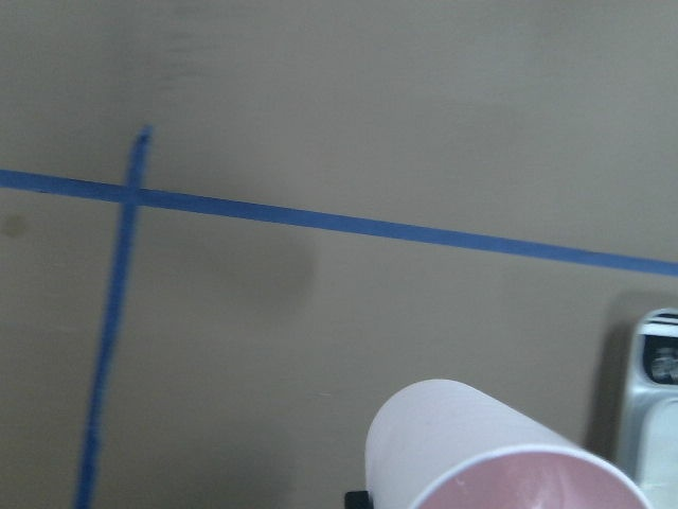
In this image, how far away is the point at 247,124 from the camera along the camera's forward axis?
300mm

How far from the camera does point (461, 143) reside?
0.33m

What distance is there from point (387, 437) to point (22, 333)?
0.731ft

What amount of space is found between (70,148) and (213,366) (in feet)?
0.49

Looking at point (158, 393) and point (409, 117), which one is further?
point (409, 117)

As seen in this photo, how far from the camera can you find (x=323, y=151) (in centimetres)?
30.8

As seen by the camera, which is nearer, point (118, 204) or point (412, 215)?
point (118, 204)

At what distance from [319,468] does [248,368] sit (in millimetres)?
79

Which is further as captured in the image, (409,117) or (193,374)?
(409,117)

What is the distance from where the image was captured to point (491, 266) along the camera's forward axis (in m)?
0.33

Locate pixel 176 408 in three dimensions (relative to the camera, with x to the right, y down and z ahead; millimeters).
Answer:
(-98, 91, 296)

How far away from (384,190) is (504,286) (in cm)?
10.5

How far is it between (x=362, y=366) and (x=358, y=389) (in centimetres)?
1.5

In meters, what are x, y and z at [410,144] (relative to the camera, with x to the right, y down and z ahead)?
(0.046, -0.073, 0.318)

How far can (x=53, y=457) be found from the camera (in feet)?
0.93

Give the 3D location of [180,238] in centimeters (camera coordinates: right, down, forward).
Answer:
(-9.5, -1.2, 29.4)

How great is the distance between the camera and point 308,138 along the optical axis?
307 millimetres

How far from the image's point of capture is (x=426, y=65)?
0.32 meters

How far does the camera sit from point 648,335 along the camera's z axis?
1.086 feet

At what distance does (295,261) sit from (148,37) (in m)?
0.16

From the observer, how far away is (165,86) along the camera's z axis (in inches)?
11.44
